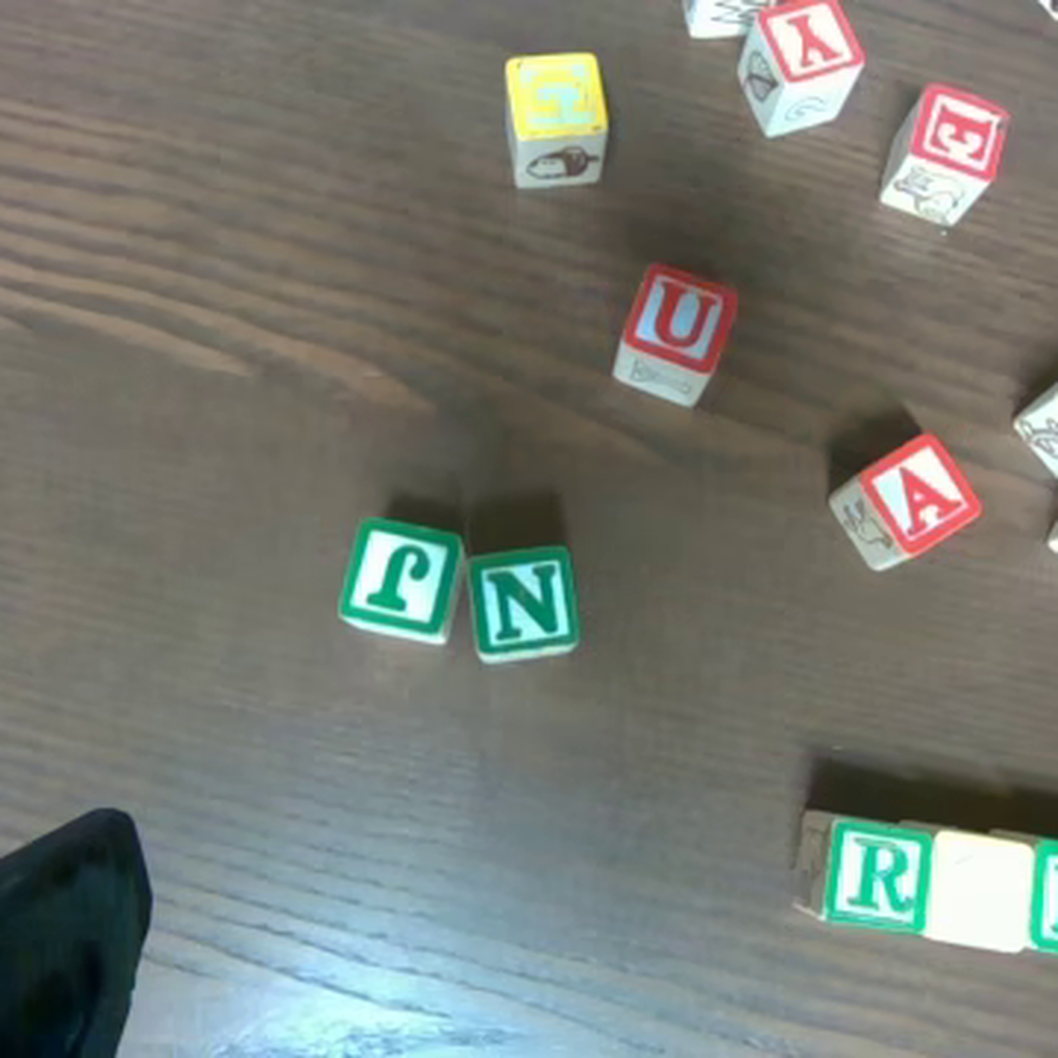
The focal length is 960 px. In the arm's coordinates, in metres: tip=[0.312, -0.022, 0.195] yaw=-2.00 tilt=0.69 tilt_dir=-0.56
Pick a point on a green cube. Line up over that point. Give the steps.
Green cube: at (1050, 856)
Where the gripper would land: (523, 791)
Error right in the image ≈ 0.151 m
Error up in the image ≈ -0.017 m
Image right, in the arm's axes = (cos(yaw), sin(yaw)) = (cos(-2.00), sin(-2.00)) = (-0.416, -0.909)
Image up, in the arm's axes = (-sin(yaw), cos(yaw)) = (0.909, -0.416)
Move = error right × image right + error up × image up = 0.151 × (-0.416, -0.909) + (-0.017) × (0.909, -0.416) = (-0.078, -0.130) m
Target = tip + move = (0.312, -0.022) + (-0.078, -0.130) = (0.234, -0.152) m
Distance to move = √((-0.078)² + (-0.130)²) = 0.152 m
Lined up before moving (within 0.02 m)? 0.152 ≥ 0.02, so no
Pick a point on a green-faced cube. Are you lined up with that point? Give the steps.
Green-faced cube: at (404, 562)
Where the gripper would land: (523, 791)
Error right in the image ≈ -0.037 m
Error up in the image ≈ 0.063 m
Image right, in the arm's axes = (cos(yaw), sin(yaw)) = (cos(-2.00), sin(-2.00)) = (-0.416, -0.909)
Image up, in the arm's axes = (-sin(yaw), cos(yaw)) = (0.909, -0.416)
Move = error right × image right + error up × image up = -0.037 × (-0.416, -0.909) + 0.063 × (0.909, -0.416) = (0.073, 0.007) m
Target = tip + move = (0.312, -0.022) + (0.073, 0.007) = (0.385, -0.015) m
Distance to move = √(0.073² + 0.007²) = 0.073 m
Lined up (within 0.02 m)? 0.073 ≥ 0.02, so no
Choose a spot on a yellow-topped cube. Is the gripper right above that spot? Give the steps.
Yellow-topped cube: at (553, 104)
Where the gripper would land: (523, 791)
Error right in the image ≈ 0.002 m
Error up in the image ≈ 0.214 m
Image right, in the arm's axes = (cos(yaw), sin(yaw)) = (cos(-2.00), sin(-2.00)) = (-0.416, -0.909)
Image up, in the arm's axes = (-sin(yaw), cos(yaw)) = (0.909, -0.416)
Move = error right × image right + error up × image up = 0.002 × (-0.416, -0.909) + 0.214 × (0.909, -0.416) = (0.194, -0.091) m
Target = tip + move = (0.312, -0.022) + (0.194, -0.091) = (0.506, -0.113) m
Distance to move = √(0.194² + (-0.091)²) = 0.214 m
Lined up (within 0.02 m)? 0.214 ≥ 0.02, so no
